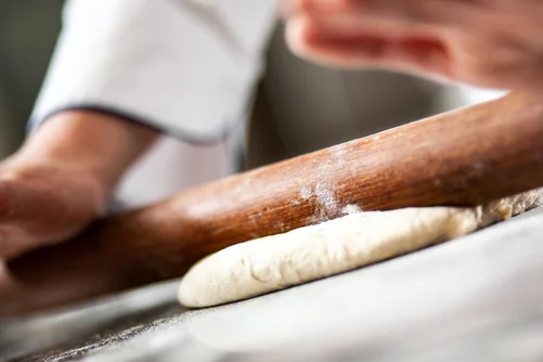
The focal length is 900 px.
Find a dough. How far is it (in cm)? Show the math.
Pixel: (334, 248)
Edges: (181, 287), (542, 196)
Span in the image = √((542 − 181)² + (287 − 196)²) = 372 px
Physical span ≈ 20.0 cm
Depth = focal length × physical span / span in the image = 900 × 20.0 / 372 = 48.4 cm
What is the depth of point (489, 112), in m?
0.449
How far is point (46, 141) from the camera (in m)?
0.652
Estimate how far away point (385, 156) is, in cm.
47.3
